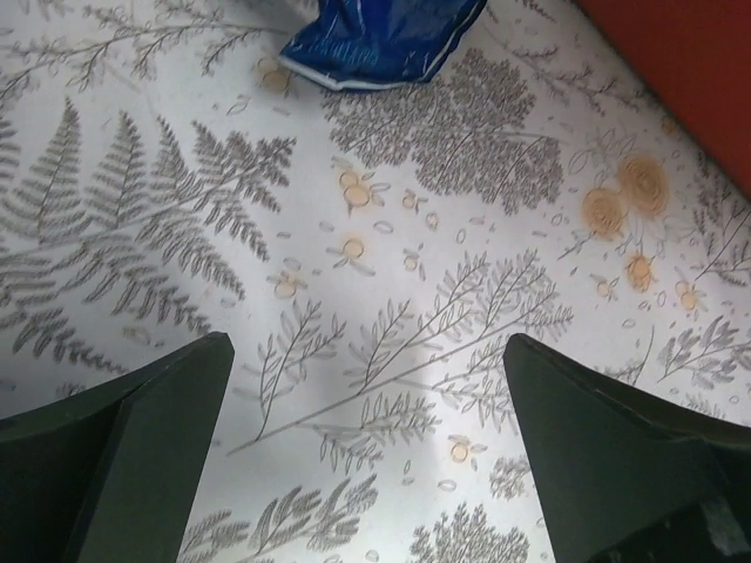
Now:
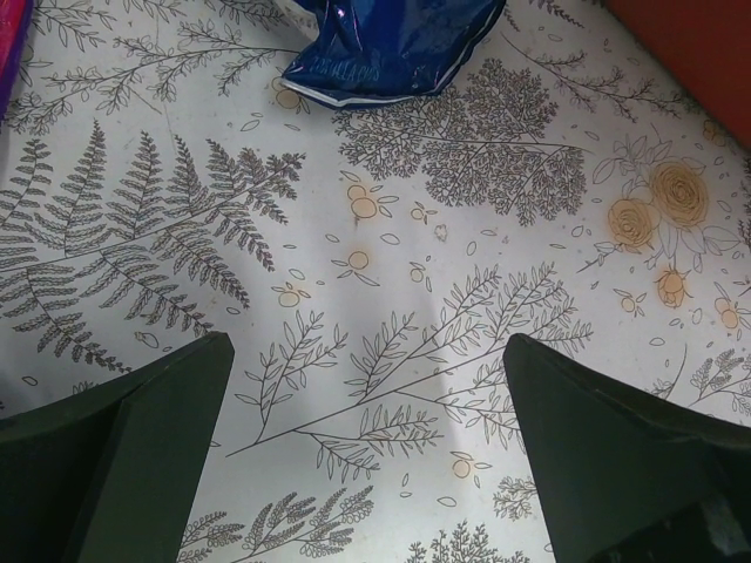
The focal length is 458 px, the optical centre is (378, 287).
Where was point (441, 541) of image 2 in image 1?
[443, 524]
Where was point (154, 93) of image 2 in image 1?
[131, 70]
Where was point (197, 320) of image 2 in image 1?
[190, 314]
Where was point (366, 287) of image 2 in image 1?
[362, 276]
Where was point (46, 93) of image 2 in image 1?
[7, 64]
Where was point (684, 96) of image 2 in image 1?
[645, 92]
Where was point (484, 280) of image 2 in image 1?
[473, 268]
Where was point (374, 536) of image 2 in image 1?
[380, 524]
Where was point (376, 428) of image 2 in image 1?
[377, 417]
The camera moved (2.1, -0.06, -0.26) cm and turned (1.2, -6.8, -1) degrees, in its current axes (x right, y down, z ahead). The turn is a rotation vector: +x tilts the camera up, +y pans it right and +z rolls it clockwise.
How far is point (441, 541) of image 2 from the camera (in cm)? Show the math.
In image 1: (443, 524)
Lens distortion: small
Corrected for the turn = (443, 524) rotated by (-1.2, 6.8, 1) degrees = (496, 544)
Disparity in x = 496 - 441 = 55 px
Pixels from centre = 496 - 378 = 118 px
Depth = (focal length * move right - pixels from centre * move ahead) / disparity = (458 * 2.1 - 118 * (-0.26)) / 55 = (961.8 - (-30.68)) / 55 = 992.48 / 55 = 18.0 cm
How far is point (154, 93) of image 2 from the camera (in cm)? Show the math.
In image 1: (131, 70)
Lens distortion: small
Corrected for the turn = (131, 70) rotated by (-1.2, 6.8, 1) degrees = (203, 89)
Disparity in x = 203 - 154 = 49 px
Pixels from centre = 203 - 378 = -175 px
Depth = (focal length * move right - pixels from centre * move ahead) / disparity = (458 * 2.1 - (-175) * (-0.26)) / 49 = (961.8 - 45.5) / 49 = 916.3 / 49 = 18.7 cm
